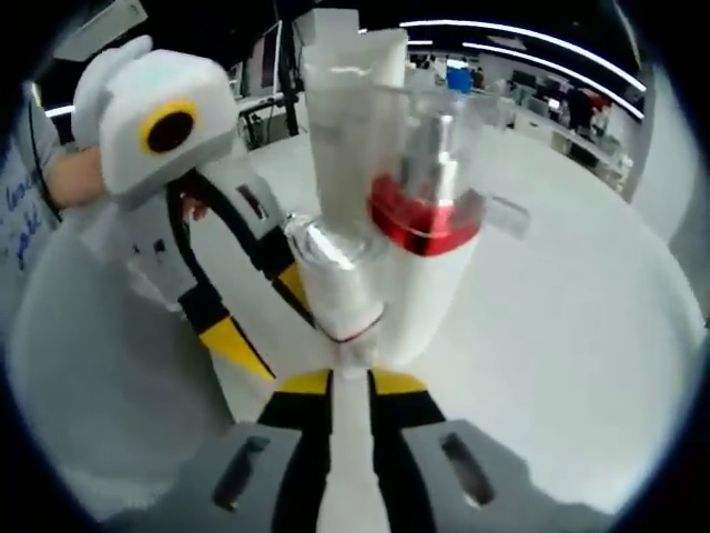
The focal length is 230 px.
- What's the z-distance of pixel [250, 420] from the camera? Tell me briefly.
- 132 mm, roughly.
- Say which is nearer to the lens: pixel [233, 354] or pixel [454, 201]. Tell me briefly.
- Pixel [454, 201].
- Compare pixel [478, 335] with pixel [343, 287]: which one is closer to the camera? Tell me briefly.
- Pixel [343, 287].
- Pixel [439, 330] is how far from the camera? Tell me briefly.
- About 176 mm.
- From the camera, how far is pixel [374, 161]? Answer in a sentence.
- It's 86 mm away.
